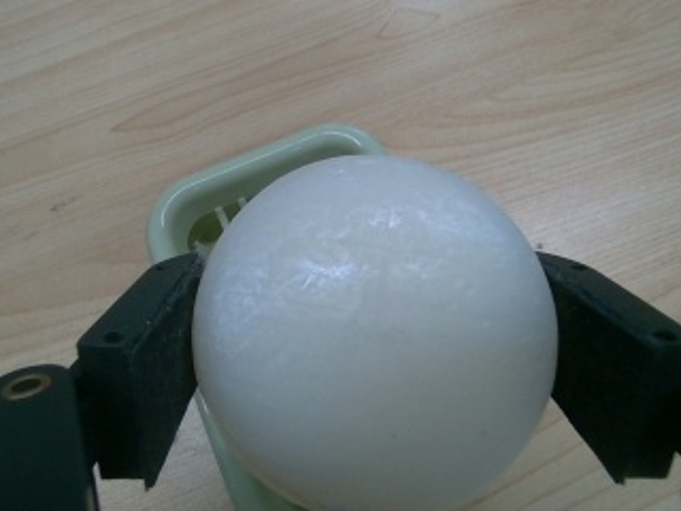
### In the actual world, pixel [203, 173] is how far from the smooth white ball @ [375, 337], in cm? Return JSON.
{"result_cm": 10.5}

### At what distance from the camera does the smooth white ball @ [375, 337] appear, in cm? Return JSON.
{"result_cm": 7.1}

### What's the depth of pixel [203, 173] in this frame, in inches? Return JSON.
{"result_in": 6.0}

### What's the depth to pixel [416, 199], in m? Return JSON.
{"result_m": 0.080}

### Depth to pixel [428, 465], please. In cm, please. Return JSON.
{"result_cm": 7.2}

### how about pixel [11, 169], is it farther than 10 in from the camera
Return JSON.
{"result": false}

